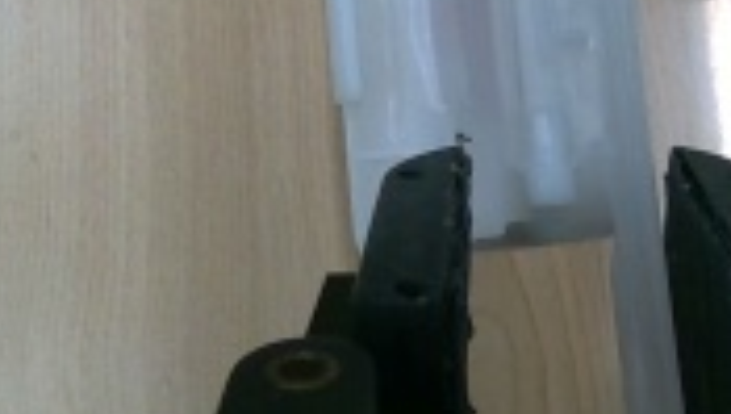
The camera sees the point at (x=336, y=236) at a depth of 0.19 meters.
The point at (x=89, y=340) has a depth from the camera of 0.20 meters.
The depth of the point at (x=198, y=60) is 0.19 meters.
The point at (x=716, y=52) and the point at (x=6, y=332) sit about 0.16 meters from each other.
